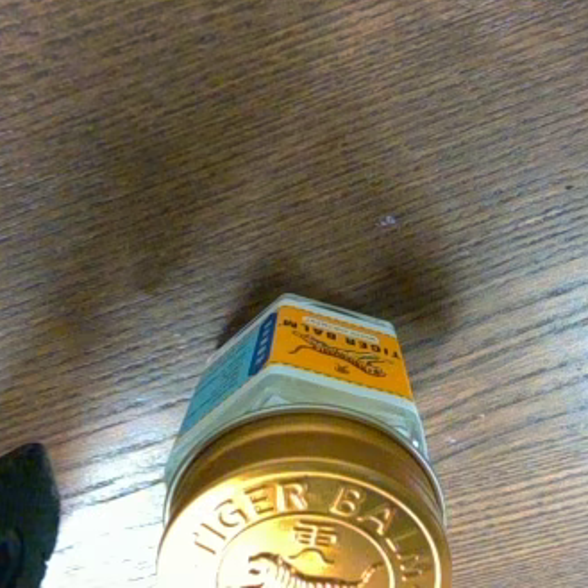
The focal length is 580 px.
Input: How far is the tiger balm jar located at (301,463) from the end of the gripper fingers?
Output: 2.2 cm.
